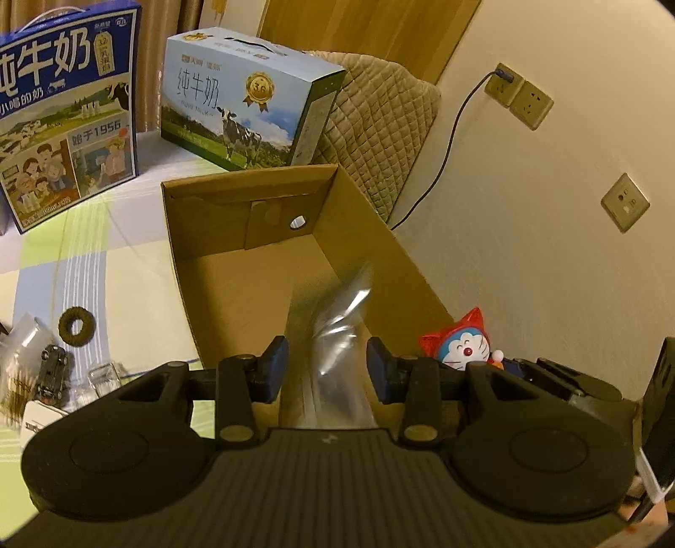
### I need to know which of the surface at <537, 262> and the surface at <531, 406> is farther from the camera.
The surface at <537, 262>

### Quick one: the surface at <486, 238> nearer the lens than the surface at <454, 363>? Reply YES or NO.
NO

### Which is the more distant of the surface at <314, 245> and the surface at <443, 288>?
The surface at <443, 288>

